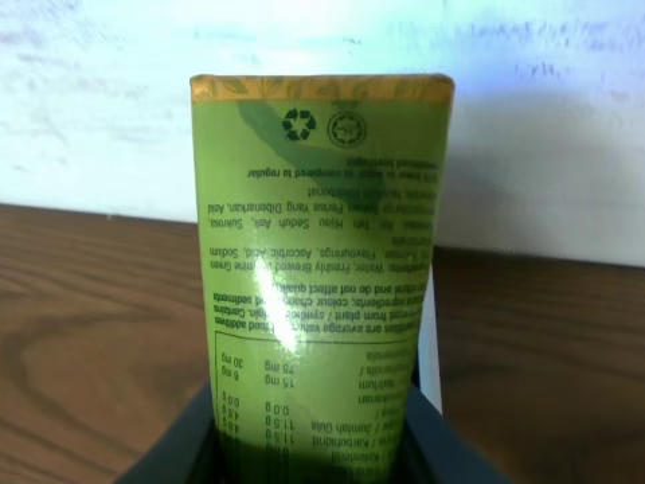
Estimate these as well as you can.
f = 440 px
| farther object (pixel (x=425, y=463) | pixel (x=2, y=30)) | pixel (x=2, y=30) |
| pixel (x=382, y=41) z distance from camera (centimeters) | 16 |
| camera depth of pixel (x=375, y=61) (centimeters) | 17 |
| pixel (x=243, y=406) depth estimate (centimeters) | 6 |
